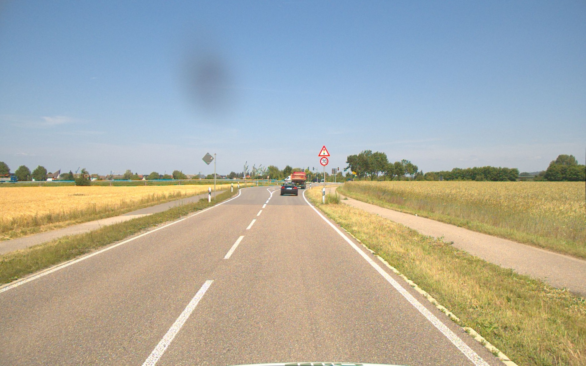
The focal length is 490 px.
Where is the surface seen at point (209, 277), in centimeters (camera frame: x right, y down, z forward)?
(-139, 145, 773)

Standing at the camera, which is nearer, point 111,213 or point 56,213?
point 56,213

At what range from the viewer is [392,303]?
624 centimetres

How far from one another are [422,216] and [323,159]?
9112mm

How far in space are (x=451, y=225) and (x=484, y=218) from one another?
259 cm

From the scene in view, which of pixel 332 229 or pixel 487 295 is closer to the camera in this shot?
pixel 487 295

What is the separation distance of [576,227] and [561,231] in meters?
0.85

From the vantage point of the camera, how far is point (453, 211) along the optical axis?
26982 millimetres

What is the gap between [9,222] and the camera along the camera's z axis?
20.5 m

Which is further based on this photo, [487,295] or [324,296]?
[487,295]

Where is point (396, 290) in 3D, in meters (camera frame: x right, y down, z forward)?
(1.39, 1.48, 6.93)

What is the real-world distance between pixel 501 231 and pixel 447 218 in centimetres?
585

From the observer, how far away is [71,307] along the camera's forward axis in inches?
236

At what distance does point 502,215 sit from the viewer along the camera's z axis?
21.5 metres

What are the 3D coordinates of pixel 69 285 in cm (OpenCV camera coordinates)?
(-333, 148, 720)

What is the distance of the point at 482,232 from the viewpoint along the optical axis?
60.1 feet

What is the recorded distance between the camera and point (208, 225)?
16679 millimetres

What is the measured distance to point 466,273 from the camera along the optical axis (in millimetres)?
8931

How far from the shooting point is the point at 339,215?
20689mm

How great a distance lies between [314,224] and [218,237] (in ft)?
16.1

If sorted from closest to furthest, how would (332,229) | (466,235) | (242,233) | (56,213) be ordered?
1. (242,233)
2. (332,229)
3. (466,235)
4. (56,213)

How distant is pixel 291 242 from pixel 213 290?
17.7 feet

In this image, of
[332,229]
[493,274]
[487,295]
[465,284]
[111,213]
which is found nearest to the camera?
[487,295]
